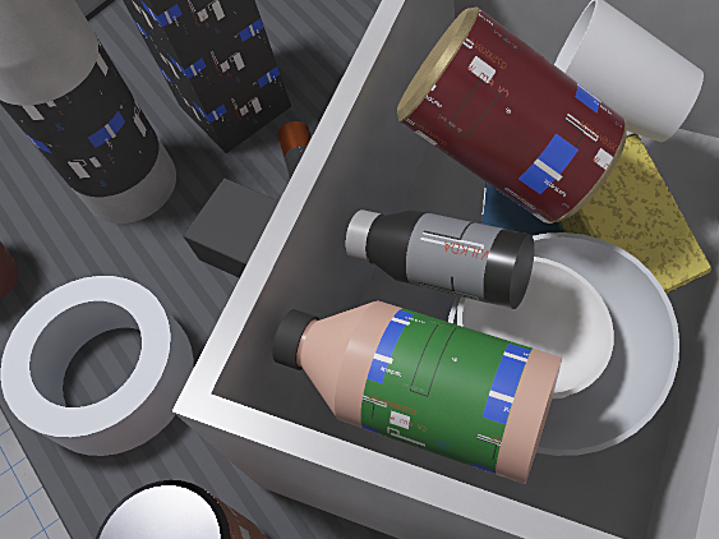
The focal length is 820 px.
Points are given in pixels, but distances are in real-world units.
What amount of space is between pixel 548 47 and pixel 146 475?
0.42m

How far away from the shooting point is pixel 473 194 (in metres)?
0.63

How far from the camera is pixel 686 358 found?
54.8 cm

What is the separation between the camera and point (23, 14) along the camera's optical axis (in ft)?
1.61

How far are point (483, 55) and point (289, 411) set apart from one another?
25.3 centimetres

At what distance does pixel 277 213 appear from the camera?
0.45m

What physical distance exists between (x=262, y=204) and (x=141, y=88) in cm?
20.1

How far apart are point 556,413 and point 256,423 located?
0.18m

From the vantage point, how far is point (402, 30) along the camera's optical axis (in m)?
0.52

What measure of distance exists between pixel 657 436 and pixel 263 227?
1.013 ft

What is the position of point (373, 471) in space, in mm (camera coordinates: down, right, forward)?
(93, 7, 378)

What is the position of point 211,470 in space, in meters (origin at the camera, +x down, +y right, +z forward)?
(0.136, -0.099, 0.566)

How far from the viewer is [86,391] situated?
0.61m

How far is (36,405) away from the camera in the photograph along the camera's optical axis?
553 mm

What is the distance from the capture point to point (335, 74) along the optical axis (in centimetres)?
70.8

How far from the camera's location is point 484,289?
0.44 metres

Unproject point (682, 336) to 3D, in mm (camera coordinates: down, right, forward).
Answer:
(47, 225, 555)
